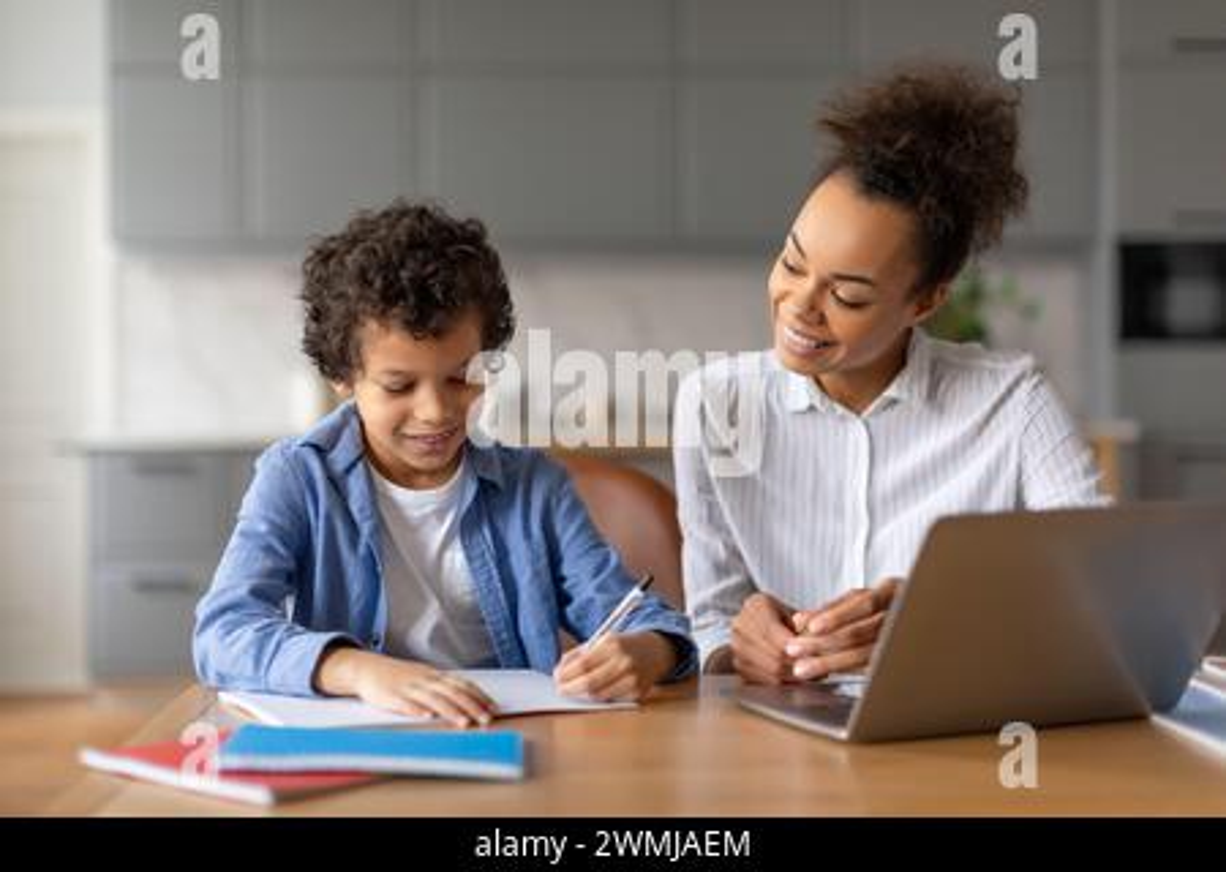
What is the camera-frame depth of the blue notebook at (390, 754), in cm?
96.9
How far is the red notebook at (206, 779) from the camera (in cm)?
95.7
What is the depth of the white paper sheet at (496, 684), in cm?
119.0
